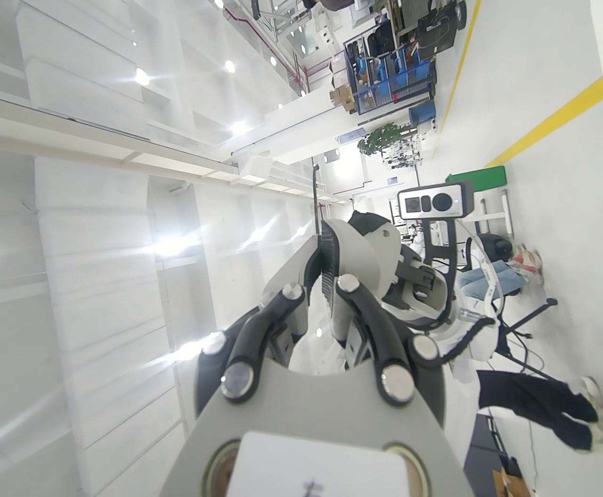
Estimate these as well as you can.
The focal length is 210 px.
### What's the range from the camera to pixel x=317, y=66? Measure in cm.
I'd estimate 627.6 cm.

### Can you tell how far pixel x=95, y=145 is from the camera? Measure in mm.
About 3059 mm.

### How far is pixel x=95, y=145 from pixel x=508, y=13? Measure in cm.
roughly 495.9 cm

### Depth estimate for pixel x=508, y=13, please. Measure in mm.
Looks like 1606 mm.

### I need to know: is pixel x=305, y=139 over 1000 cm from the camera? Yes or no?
No.

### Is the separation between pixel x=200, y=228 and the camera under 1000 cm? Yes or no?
Yes.

